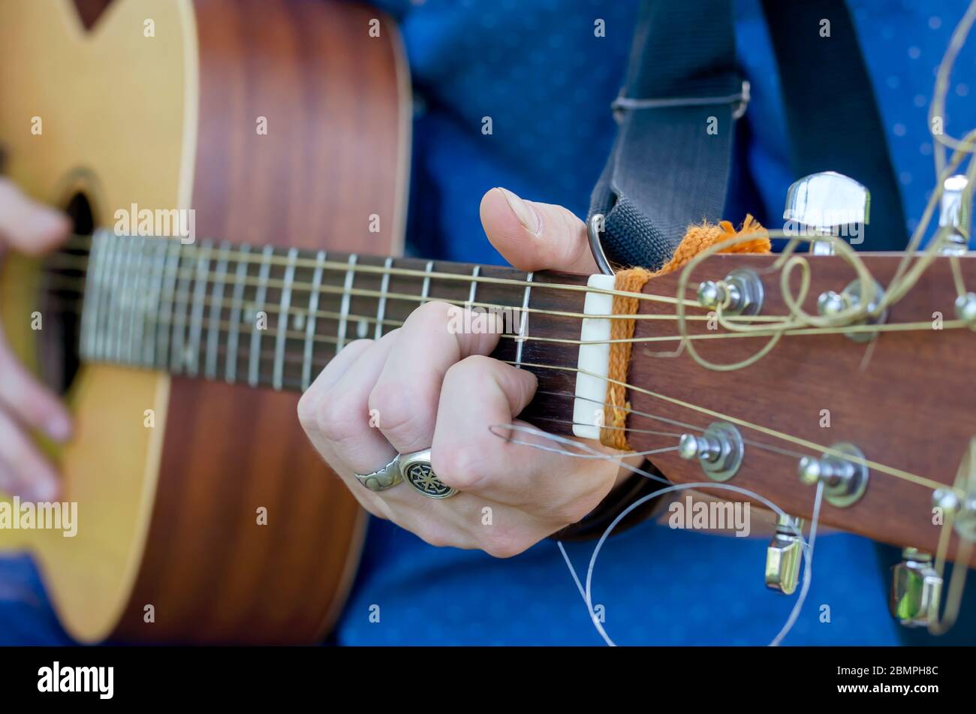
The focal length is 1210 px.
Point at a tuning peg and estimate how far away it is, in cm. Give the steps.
Pixel: (826, 207)
Opposite edges: (783, 212), (869, 202)
Size in pixels = √((869 − 783)² + (212 − 202)²) = 87 px
Real size ≈ 1.9 cm
Depth = focal length × real size / size in pixels = 1210 × 1.9 / 87 = 26.4 cm
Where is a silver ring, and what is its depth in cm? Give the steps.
Pixel: (423, 475)
Opposite edges: (401, 453), (446, 498)
Size in pixels = √((446 − 401)² + (498 − 453)²) = 64 px
Real size ≈ 1.7 cm
Depth = focal length × real size / size in pixels = 1210 × 1.7 / 64 = 32.1 cm
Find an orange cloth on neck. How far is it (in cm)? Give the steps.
Pixel: (631, 306)
Opposite edges: (600, 441), (748, 215)
Size in pixels = √((748 − 600)² + (441 − 215)²) = 270 px
Real size ≈ 6.8 cm
Depth = focal length × real size / size in pixels = 1210 × 6.8 / 270 = 30.5 cm
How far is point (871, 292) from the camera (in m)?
0.251
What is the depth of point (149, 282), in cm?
49.2
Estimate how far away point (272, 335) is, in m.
0.421
